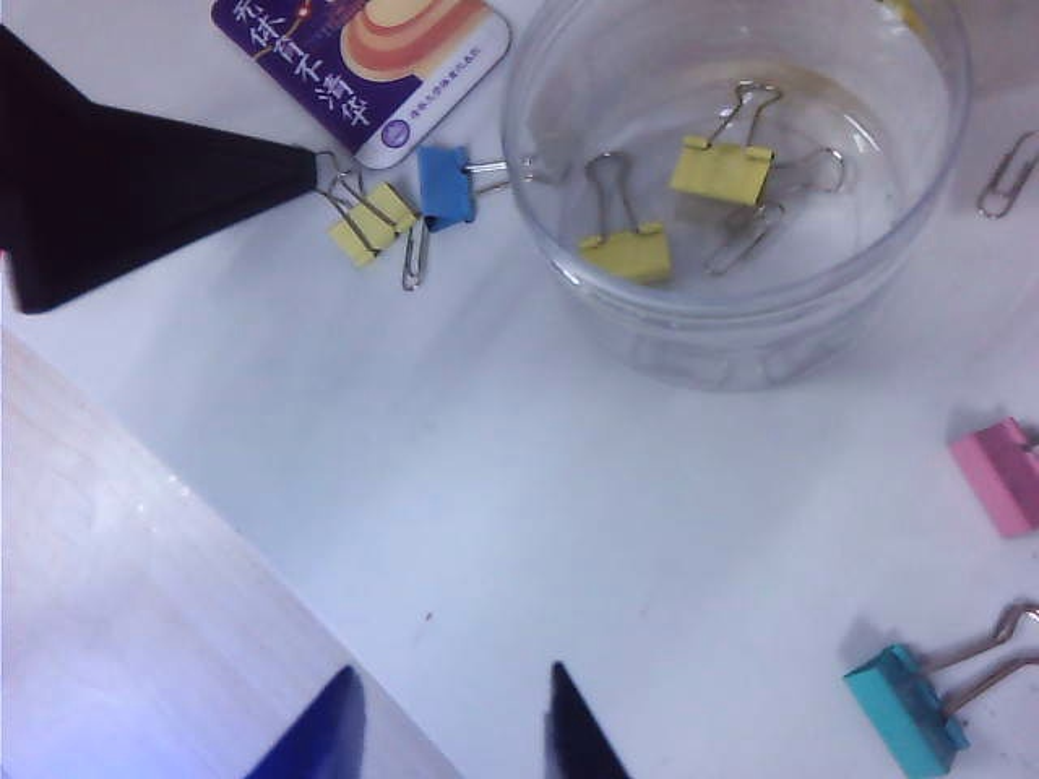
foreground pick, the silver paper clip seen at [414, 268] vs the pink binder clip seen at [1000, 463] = the pink binder clip
